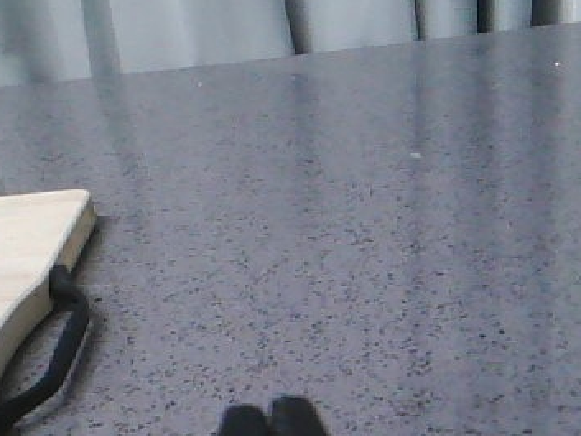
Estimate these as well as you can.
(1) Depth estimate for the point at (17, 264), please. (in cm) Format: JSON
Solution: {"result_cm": 35.0}
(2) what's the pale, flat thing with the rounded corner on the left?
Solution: A wooden board, likely a cutting board
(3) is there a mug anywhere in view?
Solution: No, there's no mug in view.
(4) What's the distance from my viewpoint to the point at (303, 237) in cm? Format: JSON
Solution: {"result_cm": 38.5}
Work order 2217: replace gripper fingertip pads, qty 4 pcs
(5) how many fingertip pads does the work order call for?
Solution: 4 pcs
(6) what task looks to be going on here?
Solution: No clear task is visible, but the gripper may be approaching the wooden board on the left.
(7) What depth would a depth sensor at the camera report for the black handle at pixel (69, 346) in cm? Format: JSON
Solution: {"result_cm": 29.7}
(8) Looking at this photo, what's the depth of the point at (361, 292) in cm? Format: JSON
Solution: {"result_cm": 33.3}
